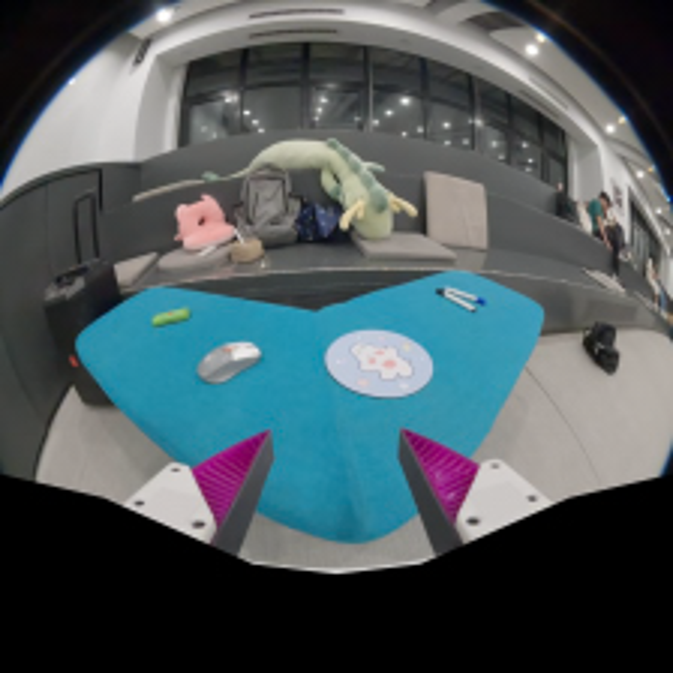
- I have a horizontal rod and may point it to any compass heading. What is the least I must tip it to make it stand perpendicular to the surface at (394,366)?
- 88 degrees
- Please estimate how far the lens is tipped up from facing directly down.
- 58 degrees
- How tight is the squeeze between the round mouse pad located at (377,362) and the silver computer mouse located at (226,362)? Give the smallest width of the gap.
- 12.0 centimeters
